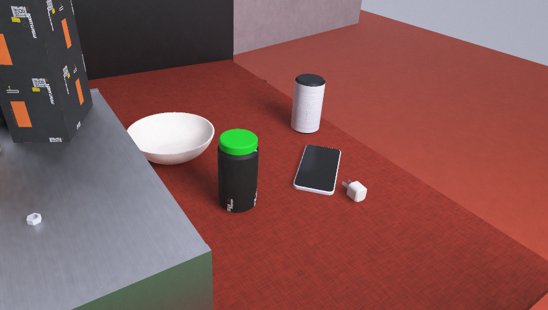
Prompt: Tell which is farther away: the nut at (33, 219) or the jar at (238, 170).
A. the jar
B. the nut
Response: A. the jar

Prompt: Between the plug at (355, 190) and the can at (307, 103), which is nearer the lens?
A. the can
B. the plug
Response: B. the plug

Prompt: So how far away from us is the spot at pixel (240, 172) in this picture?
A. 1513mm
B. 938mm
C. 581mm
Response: C. 581mm

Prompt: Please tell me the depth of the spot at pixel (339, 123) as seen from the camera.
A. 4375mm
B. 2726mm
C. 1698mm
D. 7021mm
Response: B. 2726mm

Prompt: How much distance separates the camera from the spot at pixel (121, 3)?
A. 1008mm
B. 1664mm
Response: A. 1008mm

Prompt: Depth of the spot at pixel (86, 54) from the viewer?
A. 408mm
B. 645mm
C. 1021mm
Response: C. 1021mm

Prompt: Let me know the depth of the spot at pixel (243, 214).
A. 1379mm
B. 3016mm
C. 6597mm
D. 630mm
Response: D. 630mm

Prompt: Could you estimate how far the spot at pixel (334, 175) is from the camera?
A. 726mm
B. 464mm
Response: A. 726mm

